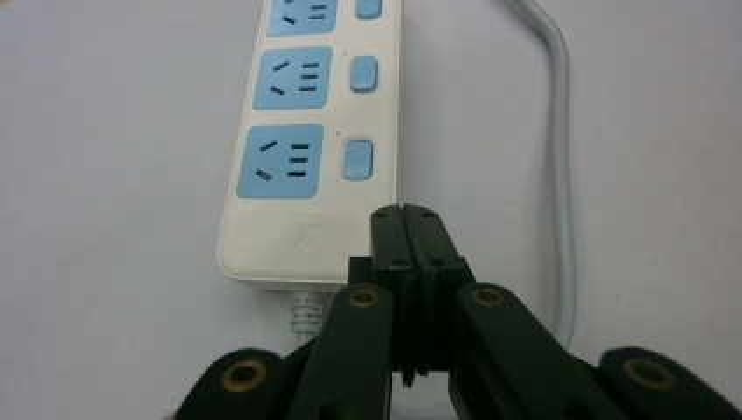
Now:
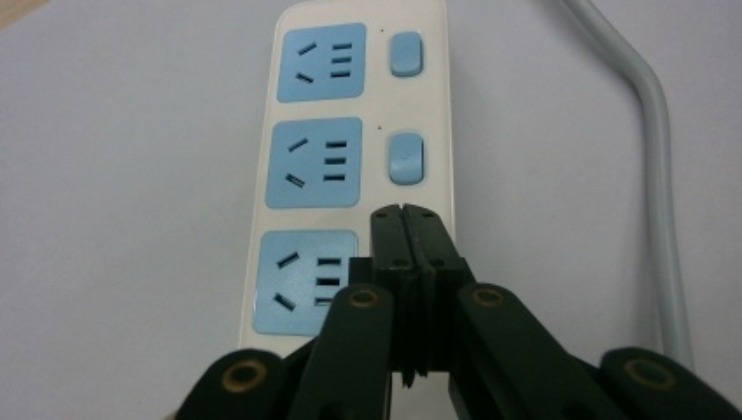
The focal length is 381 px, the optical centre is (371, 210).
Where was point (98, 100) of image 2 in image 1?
[113, 48]
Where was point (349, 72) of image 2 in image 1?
[323, 15]
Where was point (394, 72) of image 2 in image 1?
[359, 15]
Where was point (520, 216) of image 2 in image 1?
[455, 133]
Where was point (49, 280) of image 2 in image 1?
[62, 187]
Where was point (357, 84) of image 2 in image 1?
[330, 23]
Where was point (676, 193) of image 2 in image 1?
[573, 117]
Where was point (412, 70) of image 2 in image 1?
[372, 14]
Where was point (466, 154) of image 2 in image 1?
[416, 89]
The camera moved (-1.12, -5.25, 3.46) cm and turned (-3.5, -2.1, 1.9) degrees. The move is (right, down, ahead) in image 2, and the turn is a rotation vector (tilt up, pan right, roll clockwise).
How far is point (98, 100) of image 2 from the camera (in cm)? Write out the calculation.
In image 1: (113, 48)
Lens distortion: small
Without the rotation = (113, 48) rotated by (3.5, 2.1, -1.9) degrees = (121, 33)
Disparity in y = 33 − 100 = -67 px
Pixels from centre = 33 − 210 = -177 px
Depth = (focal length × move down − pixels from centre × move ahead) / disparity = (381 × (-5.25) − (-177) × 3.46) / (-67) = (-2000.25 − (-612.42)) / (-67) = -1387.83 / (-67) = 20.7 cm
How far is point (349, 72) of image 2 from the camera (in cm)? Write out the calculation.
In image 1: (323, 15)
Lens distortion: small
Without the rotation = (323, 15) rotated by (3.5, 2.1, -1.9) degrees = (329, -13)
Disparity in y = -13 − 72 = -85 px
Pixels from centre = -13 − 210 = -223 px
Depth = (focal length × move down − pixels from centre × move ahead) / disparity = (381 × (-5.25) − (-223) × 3.46) / (-85) = (-2000.25 − (-771.58)) / (-85) = -1228.67 / (-85) = 14.5 cm
